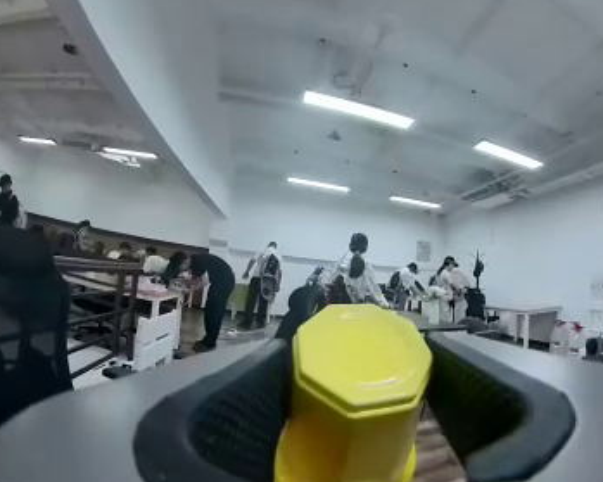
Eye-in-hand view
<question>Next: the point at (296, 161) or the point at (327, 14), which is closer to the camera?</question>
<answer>the point at (327, 14)</answer>
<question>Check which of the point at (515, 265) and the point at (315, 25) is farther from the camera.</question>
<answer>the point at (515, 265)</answer>
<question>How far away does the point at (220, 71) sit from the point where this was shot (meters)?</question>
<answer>3.15 metres</answer>
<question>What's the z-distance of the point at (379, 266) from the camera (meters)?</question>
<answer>6.17 metres</answer>
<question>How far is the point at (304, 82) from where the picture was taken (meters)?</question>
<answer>3.14 metres</answer>
